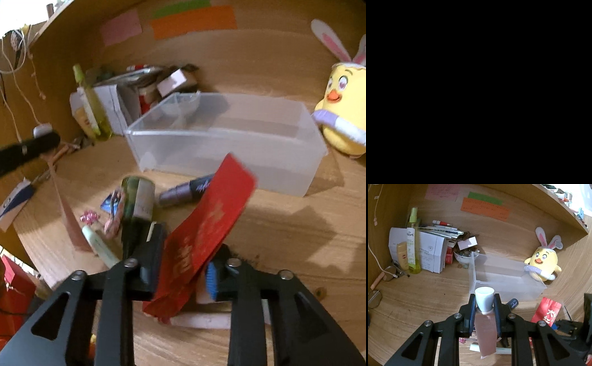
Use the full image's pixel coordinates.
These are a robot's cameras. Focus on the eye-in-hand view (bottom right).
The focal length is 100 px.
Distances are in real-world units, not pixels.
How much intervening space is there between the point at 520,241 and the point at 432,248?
0.41 meters

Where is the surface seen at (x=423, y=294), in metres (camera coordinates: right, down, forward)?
(-0.160, 0.056, 0.247)

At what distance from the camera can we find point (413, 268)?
28.2 centimetres

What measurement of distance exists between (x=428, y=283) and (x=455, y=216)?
28.8 cm

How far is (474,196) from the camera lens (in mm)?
314

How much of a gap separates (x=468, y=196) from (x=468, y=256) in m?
0.26

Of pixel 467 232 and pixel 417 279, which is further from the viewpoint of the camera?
pixel 467 232

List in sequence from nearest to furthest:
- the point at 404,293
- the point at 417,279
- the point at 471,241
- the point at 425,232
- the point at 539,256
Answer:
the point at 404,293 → the point at 425,232 → the point at 417,279 → the point at 471,241 → the point at 539,256

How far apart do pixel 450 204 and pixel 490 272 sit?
0.34 metres

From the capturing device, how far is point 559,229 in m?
0.39

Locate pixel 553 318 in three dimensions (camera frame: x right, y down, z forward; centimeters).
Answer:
(15.4, 9.4, 15.5)

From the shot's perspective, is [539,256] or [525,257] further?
[525,257]

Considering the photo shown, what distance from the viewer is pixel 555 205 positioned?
0.19 meters

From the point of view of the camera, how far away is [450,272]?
14.05 inches

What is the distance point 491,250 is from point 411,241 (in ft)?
1.17

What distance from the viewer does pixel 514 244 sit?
1.532 feet

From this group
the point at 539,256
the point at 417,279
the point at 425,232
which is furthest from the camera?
the point at 539,256

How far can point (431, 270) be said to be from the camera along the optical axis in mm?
322

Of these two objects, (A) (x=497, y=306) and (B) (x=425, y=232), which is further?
(B) (x=425, y=232)

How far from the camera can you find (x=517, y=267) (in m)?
0.41

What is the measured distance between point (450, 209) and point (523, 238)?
1.220ft

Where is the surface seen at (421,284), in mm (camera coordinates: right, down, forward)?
(-183, 32, 269)

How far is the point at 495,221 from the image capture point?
39.1 cm
